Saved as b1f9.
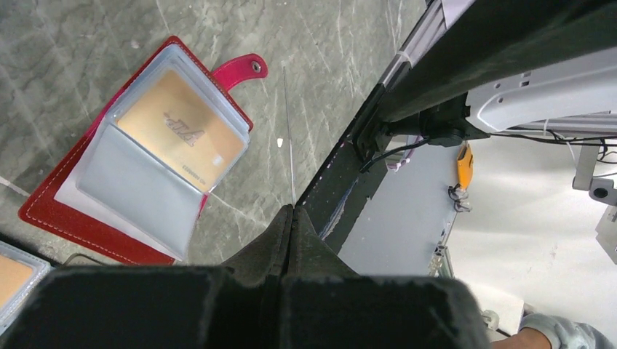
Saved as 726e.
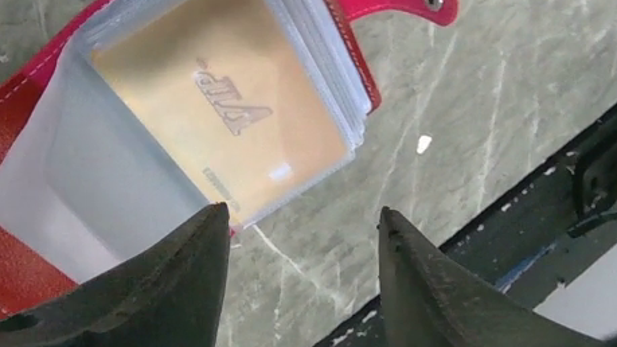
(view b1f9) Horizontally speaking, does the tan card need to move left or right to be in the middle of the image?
right
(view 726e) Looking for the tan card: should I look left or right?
left
